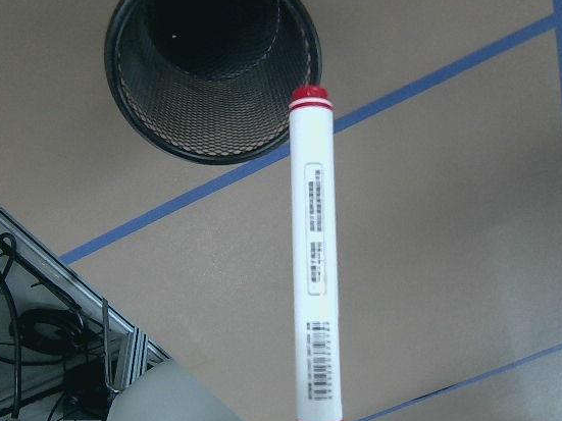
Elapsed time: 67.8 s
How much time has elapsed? The elapsed time is 67.8 s.
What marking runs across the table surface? Straight blue lines run diagonally across it.
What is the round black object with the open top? A mesh cup
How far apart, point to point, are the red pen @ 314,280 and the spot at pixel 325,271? ~0.5 centimetres
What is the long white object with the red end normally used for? Writing or drawing
